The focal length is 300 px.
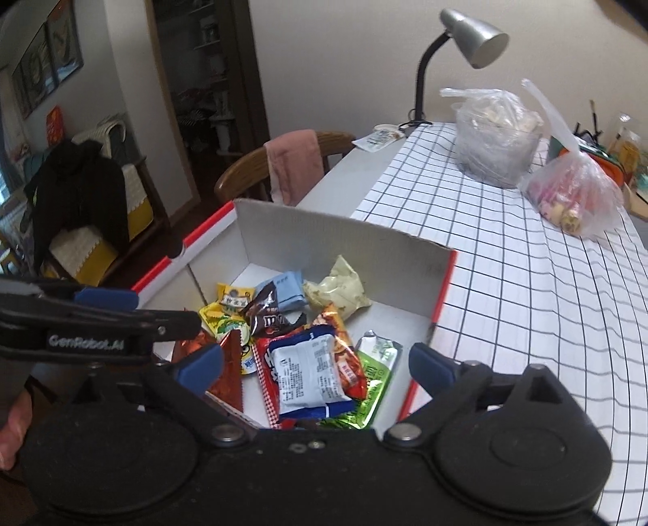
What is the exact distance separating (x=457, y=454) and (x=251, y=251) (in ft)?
1.325

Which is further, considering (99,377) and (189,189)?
(189,189)

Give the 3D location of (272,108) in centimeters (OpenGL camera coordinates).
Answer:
(-18.4, 68.3, -109.2)

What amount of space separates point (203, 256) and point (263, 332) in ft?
0.405

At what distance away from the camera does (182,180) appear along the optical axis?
6.455ft

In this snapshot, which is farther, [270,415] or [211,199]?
[211,199]

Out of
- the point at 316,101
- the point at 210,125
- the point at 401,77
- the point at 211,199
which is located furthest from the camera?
the point at 210,125

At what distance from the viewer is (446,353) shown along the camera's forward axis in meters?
0.307

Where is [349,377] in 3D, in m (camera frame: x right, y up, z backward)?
(0.027, -0.086, -0.241)

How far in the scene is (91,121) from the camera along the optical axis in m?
1.489

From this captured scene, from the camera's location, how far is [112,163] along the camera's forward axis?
52.27 inches

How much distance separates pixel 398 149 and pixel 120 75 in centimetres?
168.2

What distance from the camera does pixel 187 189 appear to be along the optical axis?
204.3cm

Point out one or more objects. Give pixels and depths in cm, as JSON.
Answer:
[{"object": "snacks", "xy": [299, 343], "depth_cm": 26.0}, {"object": "table", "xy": [506, 251], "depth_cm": 41.4}]

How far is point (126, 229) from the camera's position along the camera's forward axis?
143.8cm

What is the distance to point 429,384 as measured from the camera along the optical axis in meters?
0.109

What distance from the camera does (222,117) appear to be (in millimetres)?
2718

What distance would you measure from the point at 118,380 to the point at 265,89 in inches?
49.37
